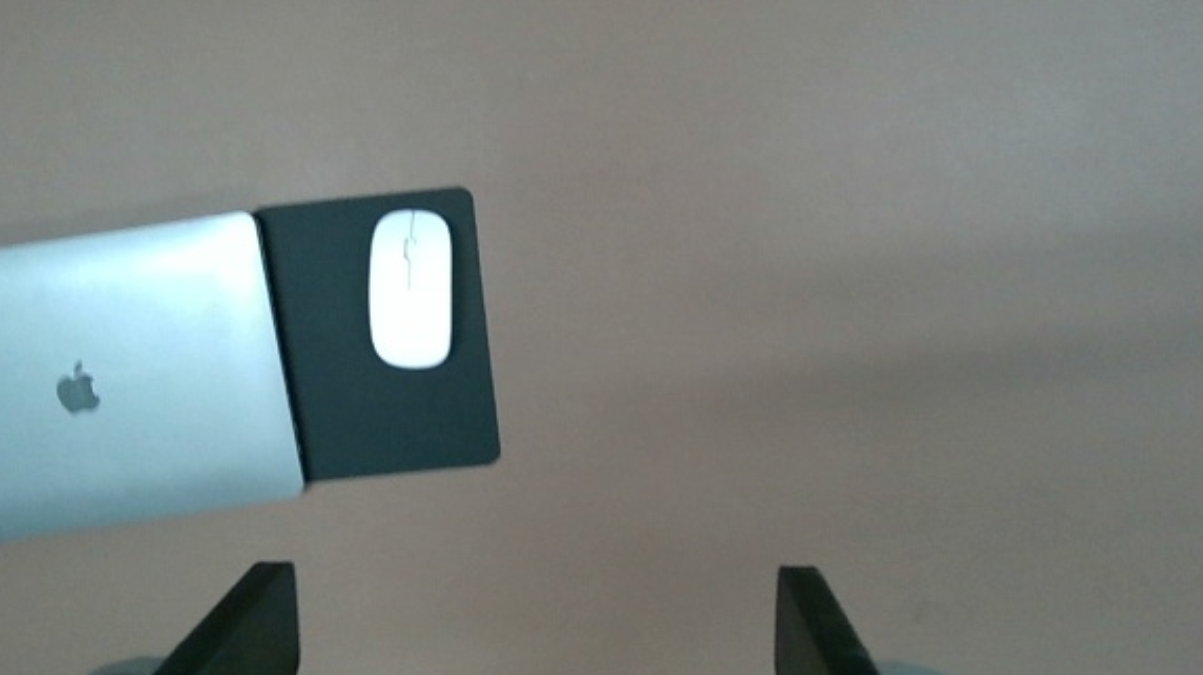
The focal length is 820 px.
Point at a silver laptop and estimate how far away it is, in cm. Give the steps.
Position in the image: (97, 383)
Edges: (65, 240), (107, 521)
Apparent size = √((107 - 65)² + (521 - 240)²) = 284 px
Physical size ≈ 21.0 cm
Depth = focal length · physical size / apparent size = 820 · 21.0 / 284 = 60.6 cm
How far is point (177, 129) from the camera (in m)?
0.585
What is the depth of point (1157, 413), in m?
0.625
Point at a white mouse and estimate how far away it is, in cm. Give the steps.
Position in the image: (409, 247)
Edges: (410, 211), (410, 369)
Apparent size = 369 - 211 = 158 px
Physical size ≈ 11.5 cm
Depth = focal length · physical size / apparent size = 820 · 11.5 / 158 = 59.7 cm
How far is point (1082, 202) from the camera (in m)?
0.610
